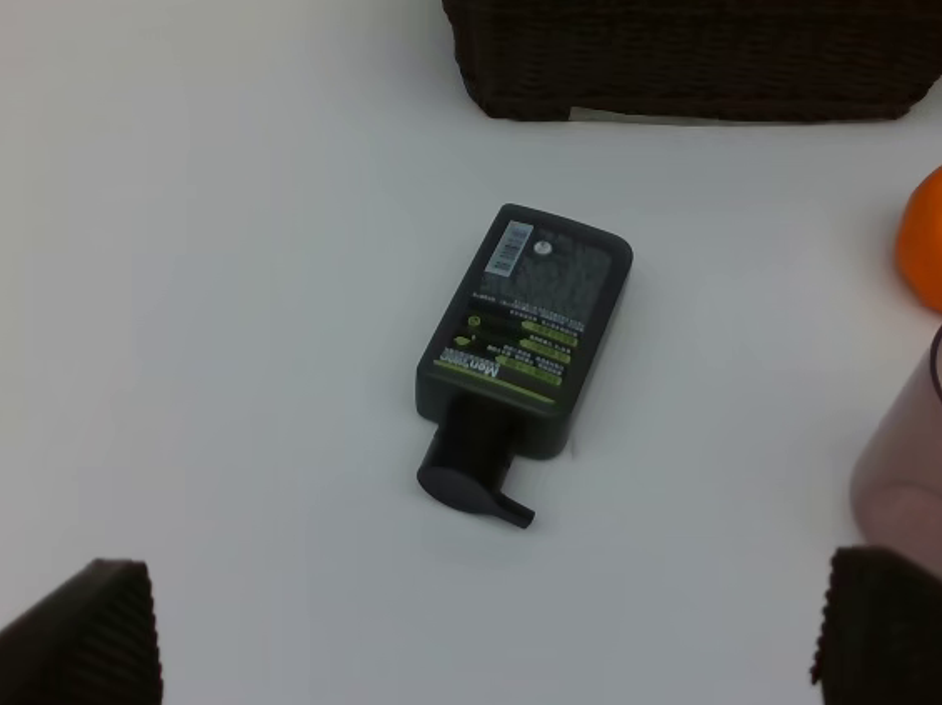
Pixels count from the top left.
Input: fingertips to the pump bottle at (527, 334), forward component along the gripper's pointing direction only? Tell me briefly.
Output: 28.0 centimetres ahead.
Input: hand lined up w/ the pump bottle at (527, 334) to within 5 centimetres?
Output: No
